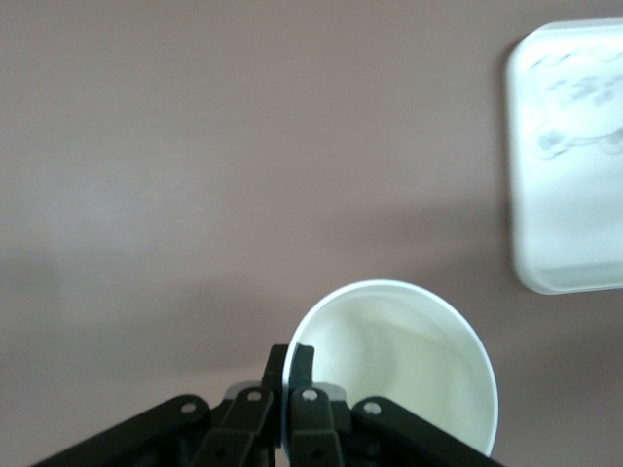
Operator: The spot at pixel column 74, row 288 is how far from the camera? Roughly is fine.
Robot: 0.32 m
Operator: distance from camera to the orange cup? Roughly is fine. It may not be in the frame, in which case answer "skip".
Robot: skip
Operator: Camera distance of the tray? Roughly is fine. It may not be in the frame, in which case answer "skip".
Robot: 0.32 m
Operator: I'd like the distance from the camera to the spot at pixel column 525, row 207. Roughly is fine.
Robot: 0.32 m
